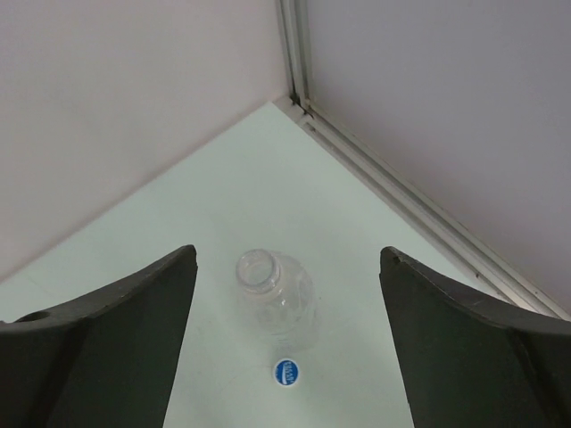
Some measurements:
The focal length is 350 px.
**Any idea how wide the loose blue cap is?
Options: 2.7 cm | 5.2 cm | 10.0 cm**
2.7 cm

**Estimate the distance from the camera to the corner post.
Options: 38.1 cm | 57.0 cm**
57.0 cm

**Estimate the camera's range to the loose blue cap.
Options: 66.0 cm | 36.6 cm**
36.6 cm

